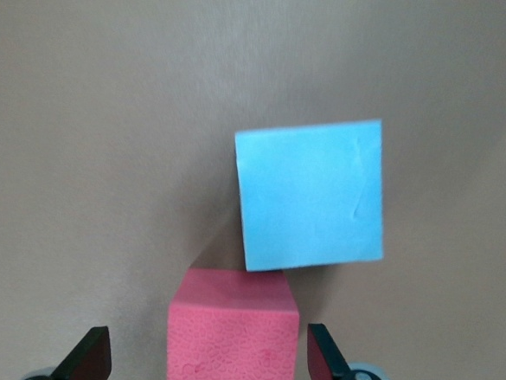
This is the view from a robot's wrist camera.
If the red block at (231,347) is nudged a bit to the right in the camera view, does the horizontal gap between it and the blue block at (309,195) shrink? Yes
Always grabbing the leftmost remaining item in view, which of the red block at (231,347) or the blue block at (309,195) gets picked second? The blue block
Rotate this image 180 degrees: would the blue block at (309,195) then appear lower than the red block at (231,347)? Yes
